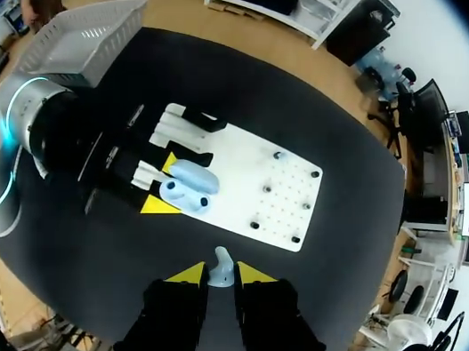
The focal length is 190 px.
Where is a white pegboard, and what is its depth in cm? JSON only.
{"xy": [246, 166], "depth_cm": 29.4}
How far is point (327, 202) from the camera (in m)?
0.33
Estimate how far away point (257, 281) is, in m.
0.09
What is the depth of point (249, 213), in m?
0.29
